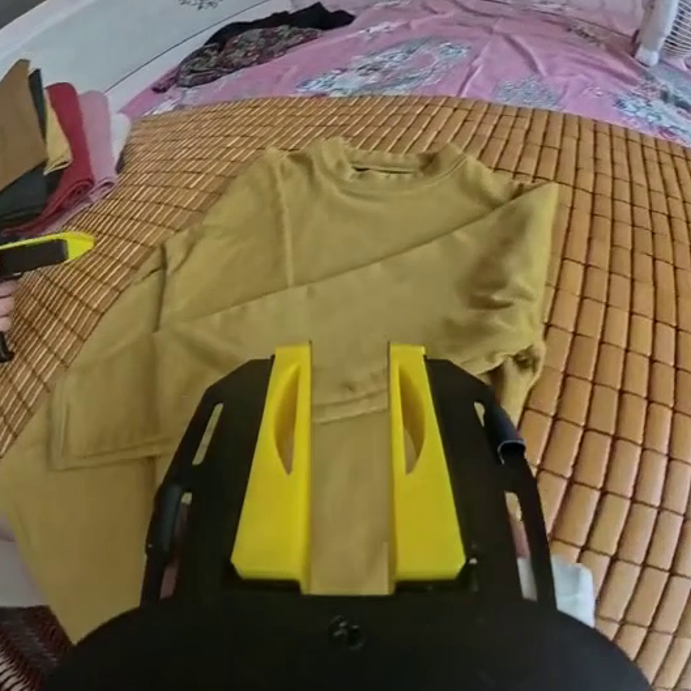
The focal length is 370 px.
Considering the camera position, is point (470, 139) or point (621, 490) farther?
point (470, 139)

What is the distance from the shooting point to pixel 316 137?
21.12 inches

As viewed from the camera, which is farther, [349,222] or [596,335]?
[349,222]

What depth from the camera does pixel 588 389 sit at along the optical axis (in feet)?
0.81

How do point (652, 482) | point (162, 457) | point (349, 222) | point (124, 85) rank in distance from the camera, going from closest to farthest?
point (652, 482) → point (162, 457) → point (349, 222) → point (124, 85)

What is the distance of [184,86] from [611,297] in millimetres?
1324

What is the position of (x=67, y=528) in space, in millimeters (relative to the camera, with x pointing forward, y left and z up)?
(273, 274, -181)

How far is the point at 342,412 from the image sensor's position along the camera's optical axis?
0.28 m

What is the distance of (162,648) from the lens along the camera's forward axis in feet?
0.13

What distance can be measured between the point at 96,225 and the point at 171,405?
1.656 ft

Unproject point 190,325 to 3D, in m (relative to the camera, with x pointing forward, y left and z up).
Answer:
(0.355, 0.159, 0.020)

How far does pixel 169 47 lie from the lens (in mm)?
1063

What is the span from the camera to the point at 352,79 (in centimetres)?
65.8

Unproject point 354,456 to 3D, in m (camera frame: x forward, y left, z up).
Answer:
(0.261, -0.007, -0.081)

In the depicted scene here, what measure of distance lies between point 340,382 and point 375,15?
1401mm

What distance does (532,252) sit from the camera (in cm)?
29.1

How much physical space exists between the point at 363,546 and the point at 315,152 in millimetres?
473

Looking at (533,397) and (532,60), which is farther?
(532,60)

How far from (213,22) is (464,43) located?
1164 millimetres

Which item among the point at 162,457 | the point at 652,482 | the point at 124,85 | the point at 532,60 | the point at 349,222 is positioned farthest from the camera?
the point at 124,85

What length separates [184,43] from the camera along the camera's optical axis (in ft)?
3.60

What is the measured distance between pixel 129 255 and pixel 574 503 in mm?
611

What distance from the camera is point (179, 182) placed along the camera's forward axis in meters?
0.57
